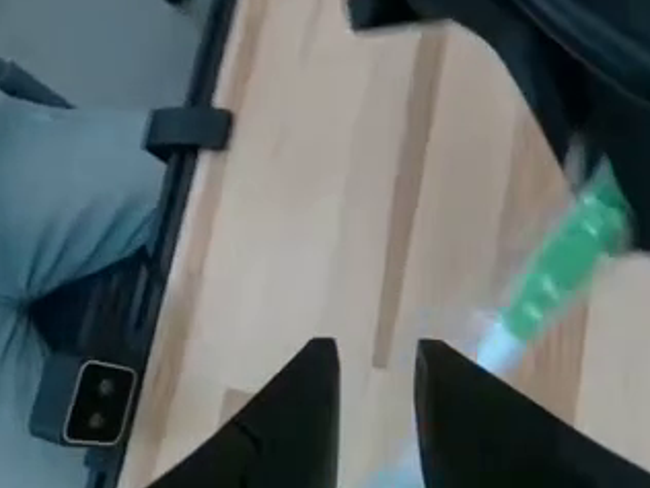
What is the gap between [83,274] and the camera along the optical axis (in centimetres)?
77.4

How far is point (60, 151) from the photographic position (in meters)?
0.729

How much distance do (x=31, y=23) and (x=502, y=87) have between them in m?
1.667

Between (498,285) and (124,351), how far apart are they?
0.683 feet

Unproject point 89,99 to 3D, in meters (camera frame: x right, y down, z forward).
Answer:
(-0.553, -0.337, 1.556)

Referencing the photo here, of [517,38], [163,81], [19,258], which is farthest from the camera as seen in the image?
[163,81]

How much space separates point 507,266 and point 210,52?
0.236 meters

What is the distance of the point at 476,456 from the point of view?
0.075m

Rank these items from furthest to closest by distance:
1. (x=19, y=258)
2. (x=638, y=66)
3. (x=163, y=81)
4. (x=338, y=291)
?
(x=163, y=81) → (x=19, y=258) → (x=338, y=291) → (x=638, y=66)

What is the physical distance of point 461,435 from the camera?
8.0cm

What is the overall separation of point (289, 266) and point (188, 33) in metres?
1.255

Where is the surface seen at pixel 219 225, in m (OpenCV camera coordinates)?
(-0.063, -0.011, 0.395)

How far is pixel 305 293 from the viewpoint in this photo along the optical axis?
1.192 ft

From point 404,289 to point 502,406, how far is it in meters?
0.266

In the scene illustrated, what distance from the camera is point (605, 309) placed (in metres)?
0.307

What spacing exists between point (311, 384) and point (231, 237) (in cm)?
31.0

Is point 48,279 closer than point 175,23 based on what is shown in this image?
Yes

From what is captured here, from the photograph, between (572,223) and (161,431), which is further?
(161,431)

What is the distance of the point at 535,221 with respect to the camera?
32.9 cm

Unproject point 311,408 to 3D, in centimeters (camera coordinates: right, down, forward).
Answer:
(-0.2, 1.9, 7.8)

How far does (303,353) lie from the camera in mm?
97

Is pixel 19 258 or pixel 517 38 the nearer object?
pixel 517 38

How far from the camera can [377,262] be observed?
0.353 meters
